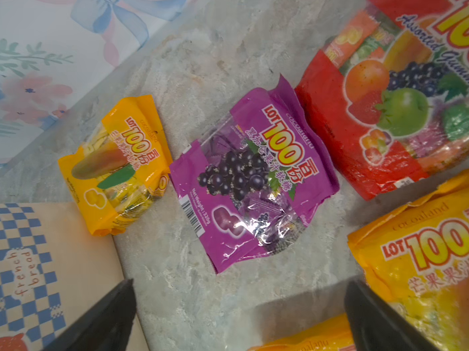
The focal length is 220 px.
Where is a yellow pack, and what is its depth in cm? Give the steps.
Position in the image: (117, 169)
Endpoints: (92, 134), (154, 200)
Span in pixels = sqrt((154 - 92)^2 + (200 - 134)^2) = 91 px
Actual span ≈ 14.2 cm
Depth = focal length * actual span / span in pixels = 220 * 14.2 / 91 = 34.3 cm
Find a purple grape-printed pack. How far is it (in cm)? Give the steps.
Position in the image: (255, 179)
Endpoints: (185, 212), (321, 141)
Span in pixels = sqrt((321 - 185)^2 + (212 - 141)^2) = 153 px
Actual span ≈ 16.8 cm
Depth = focal length * actual span / span in pixels = 220 * 16.8 / 153 = 24.2 cm
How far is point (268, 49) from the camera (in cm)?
31.2
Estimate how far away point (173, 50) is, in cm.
37.8
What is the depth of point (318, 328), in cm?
23.4
